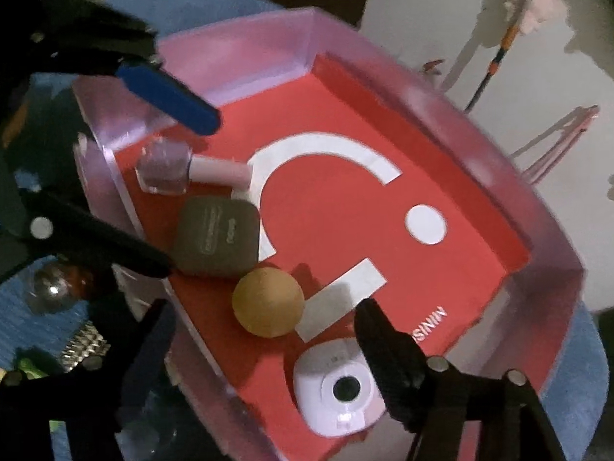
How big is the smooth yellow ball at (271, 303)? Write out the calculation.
Actual size ≈ 3.8 cm
Opposite edges: (234, 289), (301, 315)
Size in the image = √((301 − 234)² + (315 − 289)²) = 72 px
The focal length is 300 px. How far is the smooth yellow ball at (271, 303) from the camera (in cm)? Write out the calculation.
Depth = focal length × actual size ÷ size in the image = 300 × 3.8 ÷ 72 = 15.8 cm
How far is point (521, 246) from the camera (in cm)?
15.7
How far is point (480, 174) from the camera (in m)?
0.175
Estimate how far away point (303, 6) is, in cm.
96.8
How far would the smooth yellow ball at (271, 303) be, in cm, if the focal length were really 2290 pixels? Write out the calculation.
Depth = focal length × actual size ÷ size in the image = 2290 × 3.8 ÷ 72 = 120.9 cm
